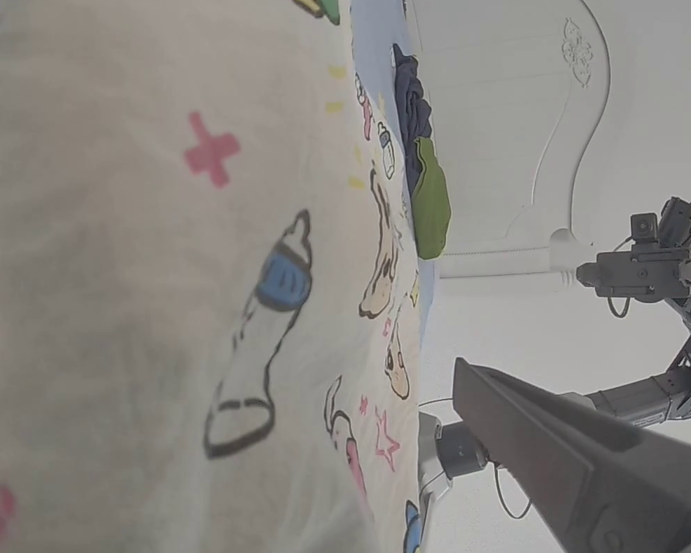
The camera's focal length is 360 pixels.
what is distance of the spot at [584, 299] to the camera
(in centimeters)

105.4 cm

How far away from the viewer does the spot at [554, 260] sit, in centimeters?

108.5 cm

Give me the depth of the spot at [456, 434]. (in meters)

0.551 m

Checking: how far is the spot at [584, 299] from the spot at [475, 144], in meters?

0.589 m

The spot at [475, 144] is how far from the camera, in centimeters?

106.9 cm

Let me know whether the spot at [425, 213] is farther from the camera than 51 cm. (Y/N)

Y

